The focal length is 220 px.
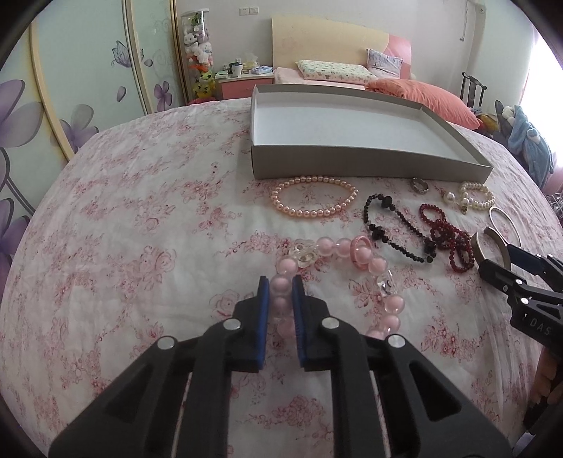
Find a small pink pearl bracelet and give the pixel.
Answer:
[315, 203]

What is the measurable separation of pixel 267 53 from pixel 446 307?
223.1 centimetres

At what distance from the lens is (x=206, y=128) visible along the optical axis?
261mm

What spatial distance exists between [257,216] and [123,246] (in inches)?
4.58

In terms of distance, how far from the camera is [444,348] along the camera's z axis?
0.318 feet

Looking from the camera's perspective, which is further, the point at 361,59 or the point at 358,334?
the point at 361,59

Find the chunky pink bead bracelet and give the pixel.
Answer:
(355,252)

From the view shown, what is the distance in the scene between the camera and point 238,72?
1.467 meters

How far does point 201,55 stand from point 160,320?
2.053m

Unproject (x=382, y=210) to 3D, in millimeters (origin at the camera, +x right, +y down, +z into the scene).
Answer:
(88, -17, 171)

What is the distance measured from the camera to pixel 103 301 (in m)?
0.114

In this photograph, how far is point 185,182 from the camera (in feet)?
0.621

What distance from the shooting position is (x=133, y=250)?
5.59 inches

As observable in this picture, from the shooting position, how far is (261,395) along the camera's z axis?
0.294 ft

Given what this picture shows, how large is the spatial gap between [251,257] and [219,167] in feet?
0.357

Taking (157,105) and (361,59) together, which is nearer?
(157,105)

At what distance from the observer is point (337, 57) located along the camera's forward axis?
1531 millimetres

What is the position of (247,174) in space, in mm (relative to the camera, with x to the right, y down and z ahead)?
(-31, -52, 195)

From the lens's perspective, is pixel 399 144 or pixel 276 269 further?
pixel 399 144
